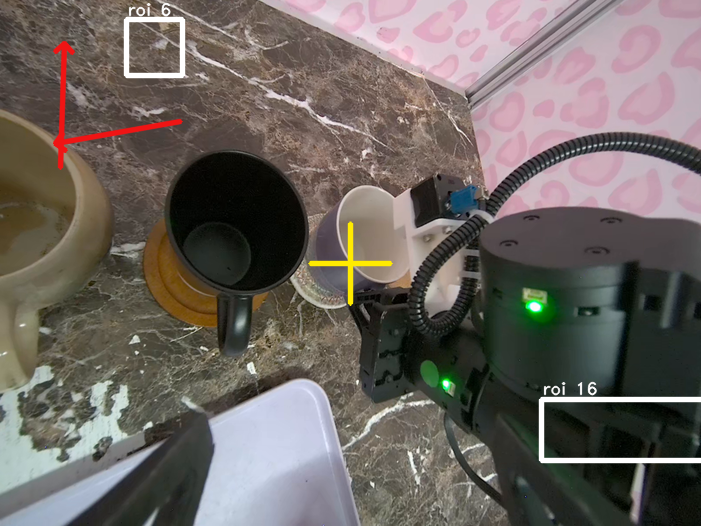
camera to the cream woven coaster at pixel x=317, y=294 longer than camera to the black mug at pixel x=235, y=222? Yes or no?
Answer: yes
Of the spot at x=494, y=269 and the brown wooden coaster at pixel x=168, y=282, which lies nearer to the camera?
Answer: The spot at x=494, y=269, by the look of it.
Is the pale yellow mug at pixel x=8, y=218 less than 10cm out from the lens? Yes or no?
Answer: no
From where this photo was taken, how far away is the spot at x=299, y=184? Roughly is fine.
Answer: Close to 34cm.
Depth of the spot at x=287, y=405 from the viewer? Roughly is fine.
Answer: Around 28cm.
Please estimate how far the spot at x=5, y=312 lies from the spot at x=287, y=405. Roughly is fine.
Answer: Approximately 21cm.
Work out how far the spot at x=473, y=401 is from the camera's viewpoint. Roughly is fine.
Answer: 16cm or so.
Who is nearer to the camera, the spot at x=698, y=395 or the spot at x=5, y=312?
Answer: Pretty sure it's the spot at x=698, y=395.
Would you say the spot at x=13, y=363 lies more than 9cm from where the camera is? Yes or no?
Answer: yes
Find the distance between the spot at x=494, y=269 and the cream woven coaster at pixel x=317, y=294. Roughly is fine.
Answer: It's about 23cm.
